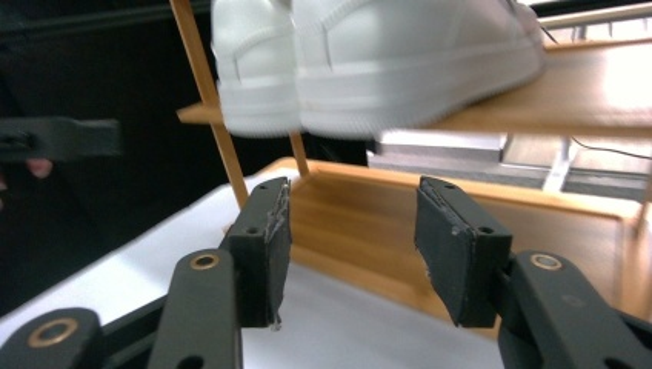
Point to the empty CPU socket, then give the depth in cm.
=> not in view
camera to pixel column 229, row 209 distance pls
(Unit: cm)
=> 55.6
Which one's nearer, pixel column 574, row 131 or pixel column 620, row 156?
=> pixel column 574, row 131
